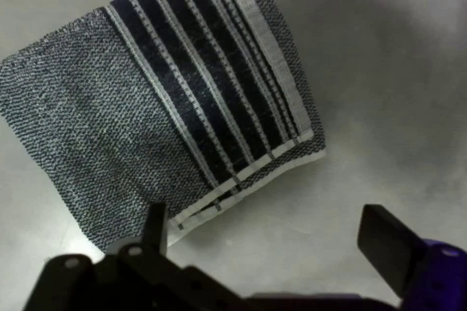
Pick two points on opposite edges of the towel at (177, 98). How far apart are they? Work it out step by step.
Physical span ≈ 24.2 cm
Edge pixels: (48, 175), (291, 32)
Span in pixels = √((291 - 48)² + (175 - 32)²) = 282 px
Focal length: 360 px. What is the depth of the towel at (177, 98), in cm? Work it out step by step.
Distance = focal length × physical span / span in pixels = 360 × 24.2 / 282 = 30.9 cm
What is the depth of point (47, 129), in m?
0.30
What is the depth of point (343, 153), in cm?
37.2
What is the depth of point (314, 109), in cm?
32.3
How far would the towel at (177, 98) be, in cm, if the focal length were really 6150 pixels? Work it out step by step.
Distance = focal length × physical span / span in pixels = 6150 × 24.2 / 282 = 527.8 cm
